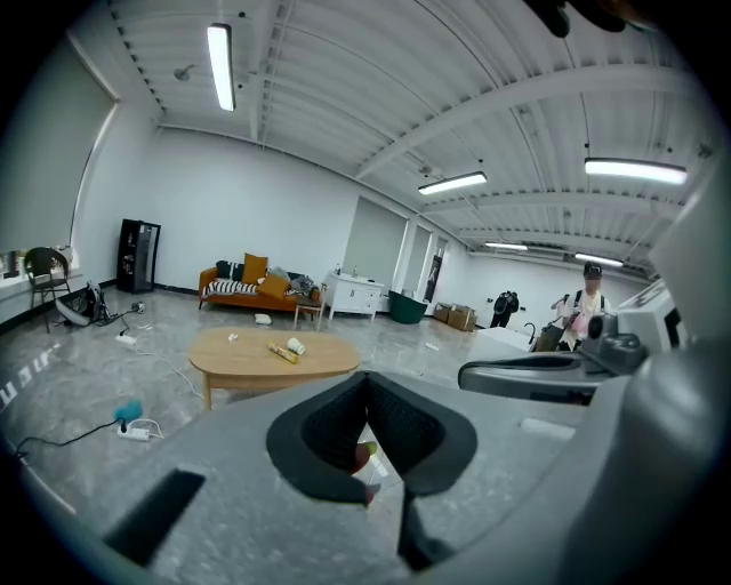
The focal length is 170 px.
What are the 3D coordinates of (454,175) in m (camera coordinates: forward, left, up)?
(2.354, -1.443, 1.819)

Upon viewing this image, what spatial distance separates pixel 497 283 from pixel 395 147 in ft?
16.732

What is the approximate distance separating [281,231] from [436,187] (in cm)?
262.9

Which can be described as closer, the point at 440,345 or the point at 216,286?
the point at 216,286

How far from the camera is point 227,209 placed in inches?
85.46

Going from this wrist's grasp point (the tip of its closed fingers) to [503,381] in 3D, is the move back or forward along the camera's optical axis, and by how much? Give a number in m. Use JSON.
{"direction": "back", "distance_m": 0.021}

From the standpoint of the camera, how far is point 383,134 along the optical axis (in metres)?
1.883

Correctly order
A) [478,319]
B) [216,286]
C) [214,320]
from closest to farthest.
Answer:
[214,320], [216,286], [478,319]

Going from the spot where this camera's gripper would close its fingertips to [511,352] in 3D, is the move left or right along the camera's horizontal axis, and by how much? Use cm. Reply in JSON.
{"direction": "right", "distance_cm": 176.2}

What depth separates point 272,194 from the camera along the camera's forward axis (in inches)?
97.87

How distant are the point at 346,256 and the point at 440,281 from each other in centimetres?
319.4

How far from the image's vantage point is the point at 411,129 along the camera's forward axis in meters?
1.685

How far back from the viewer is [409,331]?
330.4 cm

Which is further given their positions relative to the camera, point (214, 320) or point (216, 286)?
point (216, 286)

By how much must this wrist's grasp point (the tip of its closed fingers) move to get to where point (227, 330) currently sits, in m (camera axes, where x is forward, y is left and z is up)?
(0.783, 0.864, -0.221)

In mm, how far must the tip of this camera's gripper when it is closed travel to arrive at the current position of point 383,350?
2296

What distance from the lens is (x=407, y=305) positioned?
371.1 centimetres

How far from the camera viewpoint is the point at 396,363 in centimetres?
193.9

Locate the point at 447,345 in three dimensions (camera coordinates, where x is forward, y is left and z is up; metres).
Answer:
(2.912, -1.499, -1.083)

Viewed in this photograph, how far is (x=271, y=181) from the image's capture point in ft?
7.942

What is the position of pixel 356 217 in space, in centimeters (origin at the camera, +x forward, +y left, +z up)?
(342.3, 17.6, 142.8)

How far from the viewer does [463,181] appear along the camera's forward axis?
1.959 meters

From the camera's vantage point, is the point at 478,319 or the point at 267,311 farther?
the point at 478,319

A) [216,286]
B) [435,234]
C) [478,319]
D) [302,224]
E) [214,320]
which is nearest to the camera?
[214,320]

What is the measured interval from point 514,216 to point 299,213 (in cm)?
432.6

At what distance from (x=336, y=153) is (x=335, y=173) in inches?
16.60

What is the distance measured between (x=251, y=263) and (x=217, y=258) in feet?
1.979
